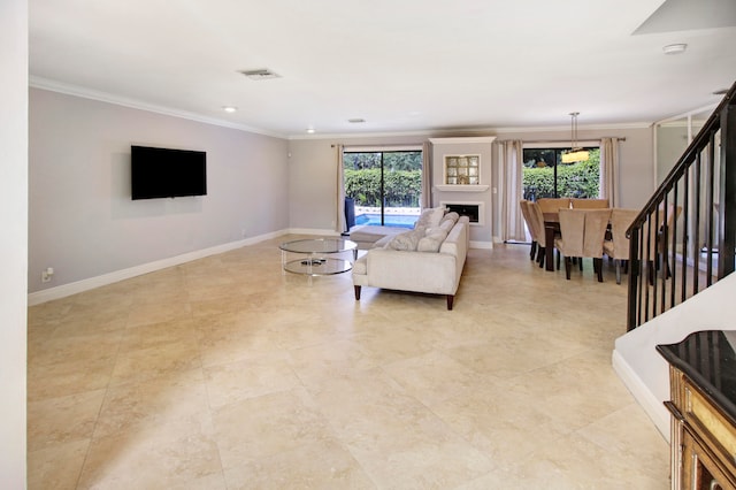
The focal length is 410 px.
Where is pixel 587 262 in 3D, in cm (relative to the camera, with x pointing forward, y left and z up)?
(682, -362, -29)

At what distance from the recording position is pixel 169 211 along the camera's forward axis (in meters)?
6.35

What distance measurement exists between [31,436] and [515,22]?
12.6 feet

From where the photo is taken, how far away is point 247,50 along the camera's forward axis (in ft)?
11.3

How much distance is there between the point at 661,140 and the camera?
7.75m

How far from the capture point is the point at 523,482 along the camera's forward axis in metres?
1.83

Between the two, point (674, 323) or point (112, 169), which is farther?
point (112, 169)

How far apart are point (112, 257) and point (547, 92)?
5948 millimetres

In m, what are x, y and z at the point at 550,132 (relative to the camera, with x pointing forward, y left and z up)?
(8.31, -3.67, 2.26)

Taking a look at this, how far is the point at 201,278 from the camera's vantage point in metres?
5.65

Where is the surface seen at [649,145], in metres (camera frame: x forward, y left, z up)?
(7.88, -5.36, 1.90)

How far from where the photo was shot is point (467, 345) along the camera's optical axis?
133 inches

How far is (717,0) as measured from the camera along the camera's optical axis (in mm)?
2977

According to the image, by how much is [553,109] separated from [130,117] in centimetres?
606

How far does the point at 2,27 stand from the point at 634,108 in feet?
23.9

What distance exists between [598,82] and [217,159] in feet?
19.4

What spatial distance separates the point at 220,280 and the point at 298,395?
3.41 meters

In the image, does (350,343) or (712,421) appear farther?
(350,343)

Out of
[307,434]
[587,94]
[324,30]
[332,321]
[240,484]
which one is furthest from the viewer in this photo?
[587,94]

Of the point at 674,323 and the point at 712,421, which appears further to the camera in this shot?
the point at 674,323

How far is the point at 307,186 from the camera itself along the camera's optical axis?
9.86 meters

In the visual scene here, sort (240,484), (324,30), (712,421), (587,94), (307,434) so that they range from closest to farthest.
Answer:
(712,421) < (240,484) < (307,434) < (324,30) < (587,94)

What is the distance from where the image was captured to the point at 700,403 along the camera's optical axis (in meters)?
1.09
